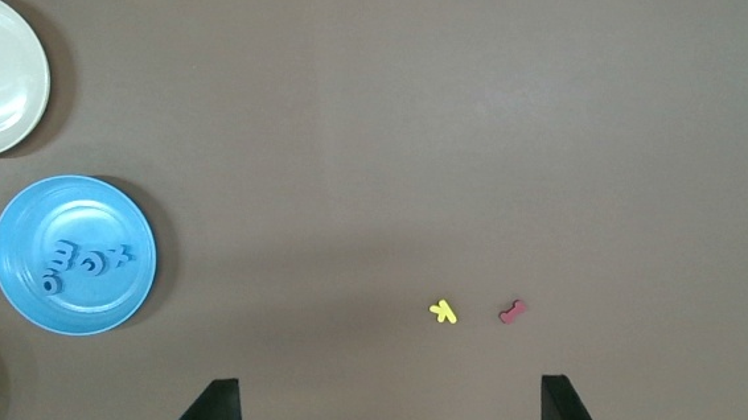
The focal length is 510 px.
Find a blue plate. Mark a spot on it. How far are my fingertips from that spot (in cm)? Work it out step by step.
Where the fingertips would meet: pixel (390, 386), depth ≈ 16.4 cm
Blue plate: pixel (75, 243), depth ≈ 63.3 cm
Ahead = object depth - fingertip depth = 63.3 - 16.4 = 46.9 cm
Right of the fingertips ≈ -42.4 cm
Down from the fingertips ≈ -0.5 cm
Distance = sqrt(ahead^2 + right^2 + down^2) = sqrt(46.9^2 + (-42.4)^2 + (-0.5)^2) = 63.2 cm
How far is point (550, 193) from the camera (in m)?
0.64
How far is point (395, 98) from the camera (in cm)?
62.5
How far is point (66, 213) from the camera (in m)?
0.63
